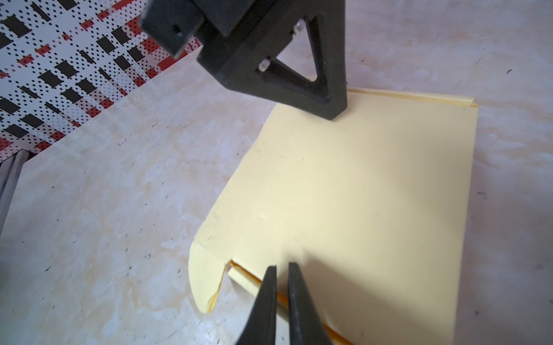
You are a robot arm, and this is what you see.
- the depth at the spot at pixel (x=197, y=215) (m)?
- Close to 0.187 meters.
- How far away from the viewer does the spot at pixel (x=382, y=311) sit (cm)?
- The spot at pixel (x=382, y=311) sits about 8.3 centimeters away.
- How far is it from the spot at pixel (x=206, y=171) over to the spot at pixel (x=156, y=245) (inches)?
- Close to 3.2 inches.
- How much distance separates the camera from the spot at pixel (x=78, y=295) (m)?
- It's about 0.177 meters away.
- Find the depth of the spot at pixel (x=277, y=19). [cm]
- Roughly 7.6 centimeters from the viewpoint.
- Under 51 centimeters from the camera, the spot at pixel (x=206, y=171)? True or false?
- True.
